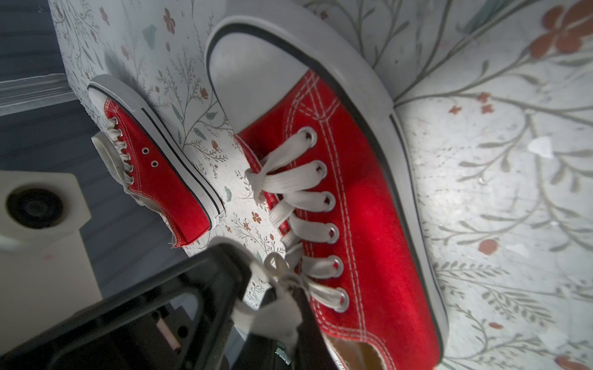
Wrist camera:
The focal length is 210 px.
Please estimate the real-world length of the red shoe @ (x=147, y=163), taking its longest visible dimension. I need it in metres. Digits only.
0.233
